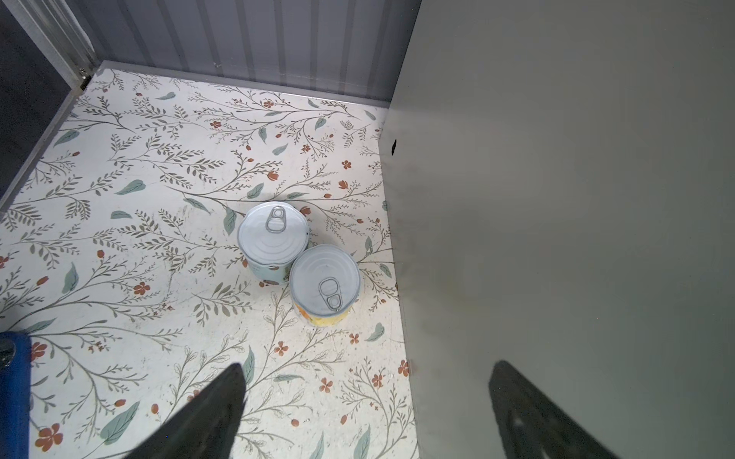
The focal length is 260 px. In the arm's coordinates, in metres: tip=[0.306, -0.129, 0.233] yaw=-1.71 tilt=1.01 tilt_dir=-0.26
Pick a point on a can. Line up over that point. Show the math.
Can: pixel (274, 227)
Where the gripper would land: (325, 389)
Gap right in the image ≈ -0.072 m
Gap up in the image ≈ 0.146 m
Image right, in the arm's axes = (cos(yaw), sin(yaw)) = (cos(-1.71), sin(-1.71)) = (-0.139, -0.990)
Image up, in the arm's axes = (-sin(yaw), cos(yaw)) = (0.990, -0.139)
Move = gap right × image right + gap up × image up = -0.072 × (-0.139, -0.990) + 0.146 × (0.990, -0.139) = (0.155, 0.051) m
Target = tip + move = (0.306, -0.129) + (0.155, 0.051) = (0.461, -0.078) m
Distance to move = √(0.155² + 0.051²) = 0.163 m
Lined up to begin with (within 0.02 m)? 0.163 ≥ 0.02, so no
